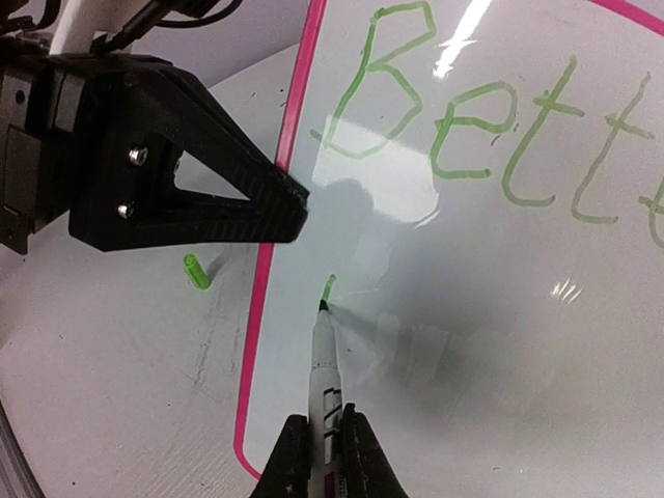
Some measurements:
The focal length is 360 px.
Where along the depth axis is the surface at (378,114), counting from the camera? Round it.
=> 11 cm.
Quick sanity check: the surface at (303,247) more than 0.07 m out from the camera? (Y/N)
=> Y.
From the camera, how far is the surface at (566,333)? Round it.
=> 11 cm.
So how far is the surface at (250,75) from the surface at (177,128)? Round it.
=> 54 cm.
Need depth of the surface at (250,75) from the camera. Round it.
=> 57 cm.
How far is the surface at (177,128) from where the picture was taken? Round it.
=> 10 cm.
